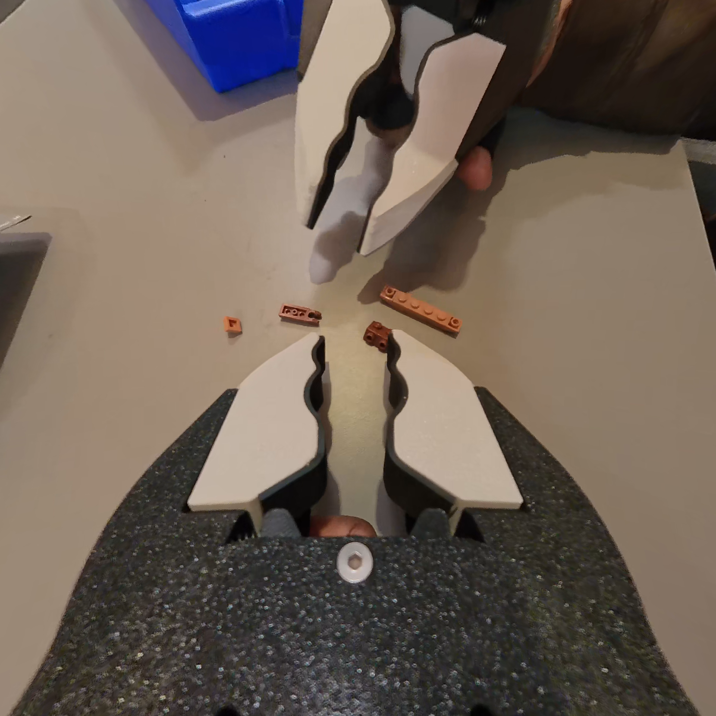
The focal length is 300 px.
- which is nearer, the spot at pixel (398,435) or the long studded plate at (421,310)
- That's the spot at pixel (398,435).
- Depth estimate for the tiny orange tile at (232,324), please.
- Estimated at 16.6 centimeters.
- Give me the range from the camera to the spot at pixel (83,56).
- Roughly 24.6 centimeters.
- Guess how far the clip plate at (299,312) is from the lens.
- Looks like 16.8 centimeters.
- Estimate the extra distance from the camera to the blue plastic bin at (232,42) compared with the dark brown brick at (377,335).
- 4.0 centimeters farther.
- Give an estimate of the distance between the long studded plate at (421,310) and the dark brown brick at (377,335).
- Roughly 3.0 centimeters.
